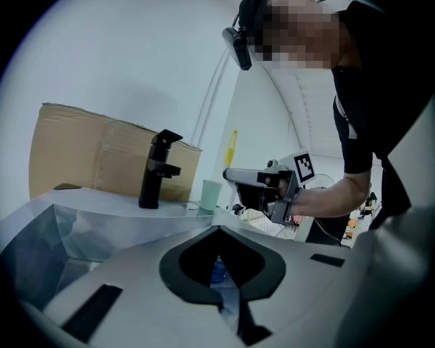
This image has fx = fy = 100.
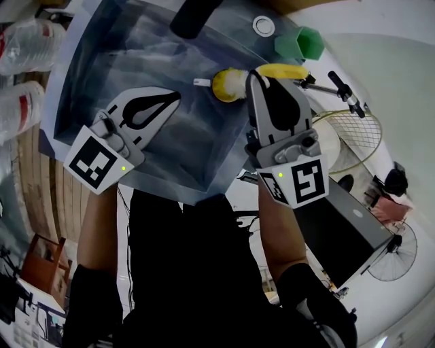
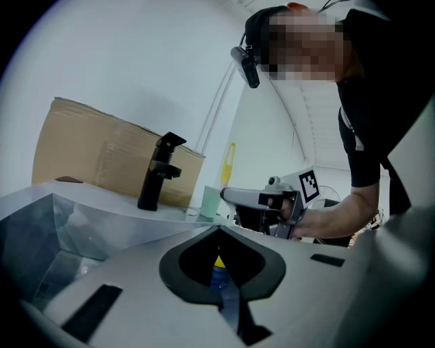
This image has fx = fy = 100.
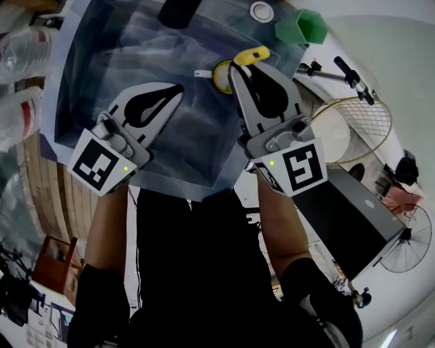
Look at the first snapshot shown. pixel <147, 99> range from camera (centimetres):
26.3
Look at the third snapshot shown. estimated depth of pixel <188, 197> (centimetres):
38.3
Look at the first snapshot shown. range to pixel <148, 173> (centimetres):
21.3
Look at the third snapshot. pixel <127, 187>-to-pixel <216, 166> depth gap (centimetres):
21.6
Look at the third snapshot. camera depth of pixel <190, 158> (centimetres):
36.5
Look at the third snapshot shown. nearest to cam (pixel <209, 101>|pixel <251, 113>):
pixel <209, 101>
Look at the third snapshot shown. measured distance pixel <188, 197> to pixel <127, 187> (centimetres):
20.9
